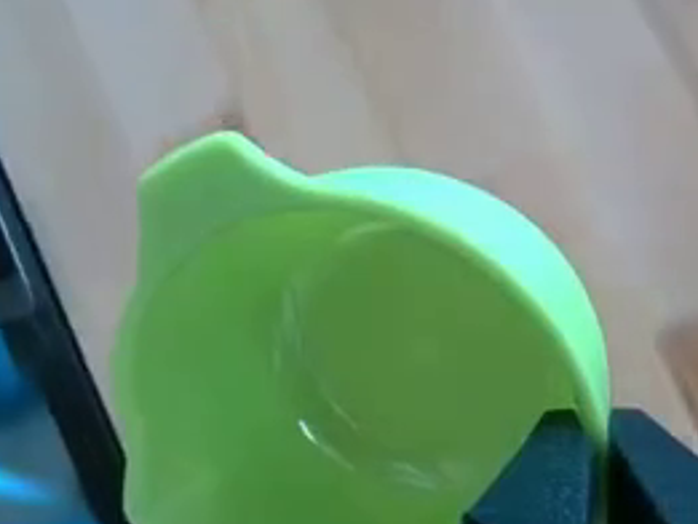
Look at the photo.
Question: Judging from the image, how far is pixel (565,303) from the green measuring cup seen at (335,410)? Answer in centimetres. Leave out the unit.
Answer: 4.7

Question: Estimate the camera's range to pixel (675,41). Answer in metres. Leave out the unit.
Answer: 0.225

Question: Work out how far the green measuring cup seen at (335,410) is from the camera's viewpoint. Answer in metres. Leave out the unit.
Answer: 0.139

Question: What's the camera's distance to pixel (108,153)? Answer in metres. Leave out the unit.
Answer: 0.312

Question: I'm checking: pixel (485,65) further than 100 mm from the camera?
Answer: yep

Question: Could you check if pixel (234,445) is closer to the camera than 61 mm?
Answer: nope

